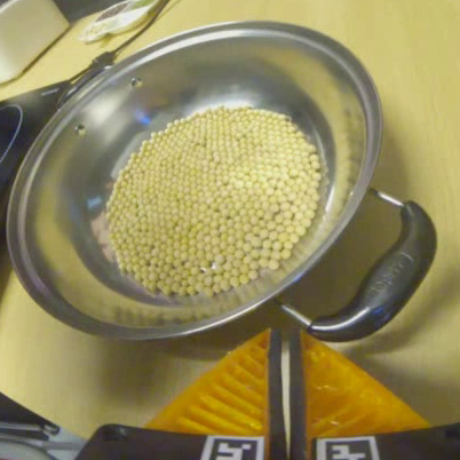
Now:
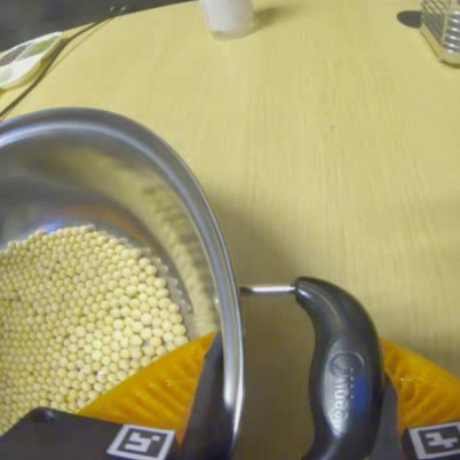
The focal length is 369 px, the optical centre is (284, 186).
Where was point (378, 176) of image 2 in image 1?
[456, 76]
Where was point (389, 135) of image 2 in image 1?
out of view
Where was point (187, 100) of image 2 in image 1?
hidden
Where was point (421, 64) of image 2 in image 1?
out of view
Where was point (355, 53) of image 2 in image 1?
[426, 1]
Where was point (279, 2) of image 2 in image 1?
out of view
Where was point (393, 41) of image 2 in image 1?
out of view
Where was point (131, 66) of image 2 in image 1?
[239, 13]
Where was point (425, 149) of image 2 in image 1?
out of view
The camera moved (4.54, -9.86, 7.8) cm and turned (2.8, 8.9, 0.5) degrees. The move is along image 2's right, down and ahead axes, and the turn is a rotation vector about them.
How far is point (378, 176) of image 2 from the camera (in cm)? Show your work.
Match in image 1: (456, 76)
Lens distortion: too large to triangulate
Depth by eye ≈ 26.7 cm
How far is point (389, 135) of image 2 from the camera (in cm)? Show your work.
Match in image 1: out of view, so can't triangulate
Depth by eye ≈ 29.1 cm
